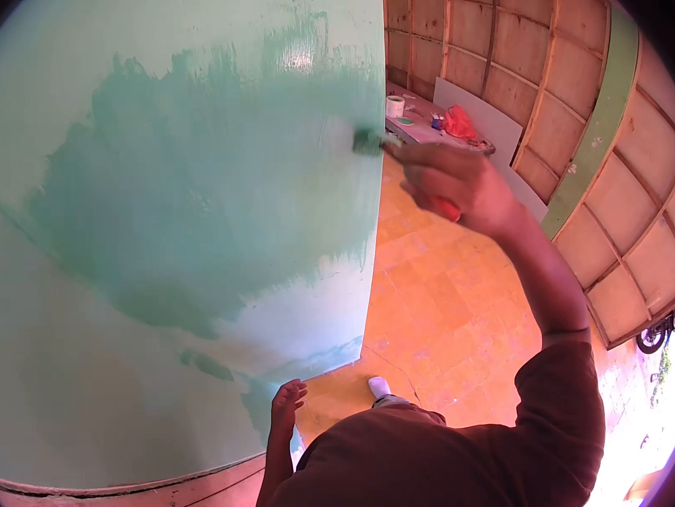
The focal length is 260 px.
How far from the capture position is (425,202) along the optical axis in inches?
9.05

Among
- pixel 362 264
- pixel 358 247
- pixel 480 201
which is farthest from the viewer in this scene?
pixel 362 264

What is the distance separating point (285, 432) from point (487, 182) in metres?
0.545

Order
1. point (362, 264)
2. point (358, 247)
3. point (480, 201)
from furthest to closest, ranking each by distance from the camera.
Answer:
point (362, 264) → point (358, 247) → point (480, 201)

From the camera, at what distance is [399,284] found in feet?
5.808

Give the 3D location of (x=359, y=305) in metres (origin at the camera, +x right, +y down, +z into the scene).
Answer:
(0.064, 0.150, 0.751)

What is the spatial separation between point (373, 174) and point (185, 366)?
0.641 meters

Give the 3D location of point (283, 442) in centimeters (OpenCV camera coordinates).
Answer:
(-10.4, 38.9, 42.3)

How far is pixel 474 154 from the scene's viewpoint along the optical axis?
0.199 meters

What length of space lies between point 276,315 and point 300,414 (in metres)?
0.989

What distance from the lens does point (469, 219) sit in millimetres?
217

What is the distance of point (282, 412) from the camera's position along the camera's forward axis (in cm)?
44.6

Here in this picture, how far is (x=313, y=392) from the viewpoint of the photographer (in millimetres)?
1316

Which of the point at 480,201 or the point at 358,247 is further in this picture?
the point at 358,247

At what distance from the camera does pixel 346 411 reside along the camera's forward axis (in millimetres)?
1259

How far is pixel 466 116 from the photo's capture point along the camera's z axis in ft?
7.106

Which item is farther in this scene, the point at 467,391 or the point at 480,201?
the point at 467,391

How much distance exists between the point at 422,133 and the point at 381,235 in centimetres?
114.2

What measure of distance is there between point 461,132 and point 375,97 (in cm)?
233.5

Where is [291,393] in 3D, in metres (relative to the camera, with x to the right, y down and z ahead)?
(-0.095, 0.299, 0.490)

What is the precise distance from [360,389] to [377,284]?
2.366ft

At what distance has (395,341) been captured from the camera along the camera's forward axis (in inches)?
60.27
